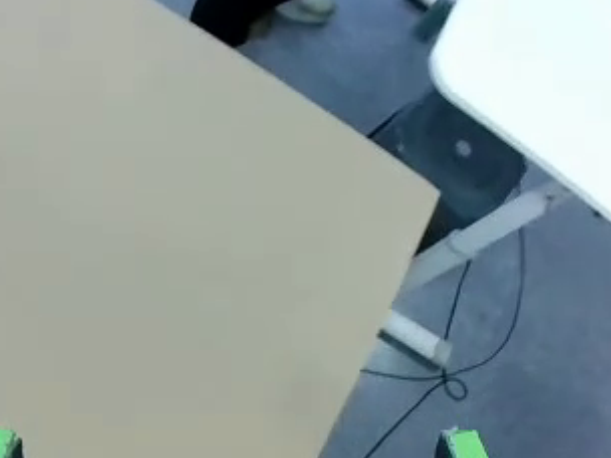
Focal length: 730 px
Estimate, in the real 3D scene, the distance from the surface at (300, 55) to the surface at (481, 47). I need it in m.
Answer:
1.050
Is it more than 1 m from the camera to the surface at (517, 248)?
Answer:
Yep
Judge whether the surface at (527, 41) lies more than 0.51 m away from the camera.
Answer:
Yep
Tell me how far into the scene the surface at (95, 3) sits, measured from the camera. I need it in m.
Answer:
0.716
Where along the depth axis is the surface at (320, 392), counting from the camera in m?
Answer:
0.669
Relative to the surface at (481, 47), how far back does the surface at (431, 294) sit in m?
Answer:
0.878
Please report the distance between the lens and the surface at (300, 55). I need it in m.
Answer:
1.901
What is the direct line distance between the surface at (95, 3) and the surface at (320, 392) in m?
Answer:
0.456
